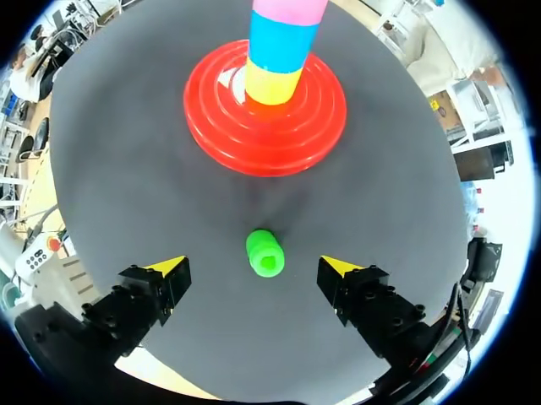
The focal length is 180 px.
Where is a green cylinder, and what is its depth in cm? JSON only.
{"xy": [265, 253], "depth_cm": 11.4}
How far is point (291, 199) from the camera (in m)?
0.170
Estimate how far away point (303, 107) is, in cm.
15.0
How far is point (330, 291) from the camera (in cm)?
8.4
